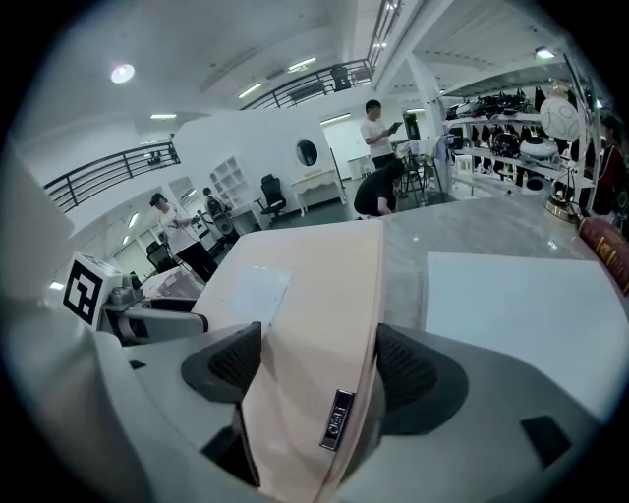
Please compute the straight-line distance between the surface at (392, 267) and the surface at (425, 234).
A string stretched from the surface at (392, 267) to the surface at (425, 234) would measure 14 centimeters.
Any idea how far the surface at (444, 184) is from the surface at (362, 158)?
The 3D distance between the surface at (444, 184) and the surface at (362, 158) comes to 345 centimeters.
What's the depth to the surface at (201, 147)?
From the lens, the surface at (201, 147) is about 270 centimeters away.
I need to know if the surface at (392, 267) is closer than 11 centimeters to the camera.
no
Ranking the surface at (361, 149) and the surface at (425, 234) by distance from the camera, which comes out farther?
Of the surface at (361, 149) and the surface at (425, 234), the one farther from the camera is the surface at (361, 149).
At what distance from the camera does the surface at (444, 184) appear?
The range from the camera to the surface at (444, 184) is 183 centimeters.
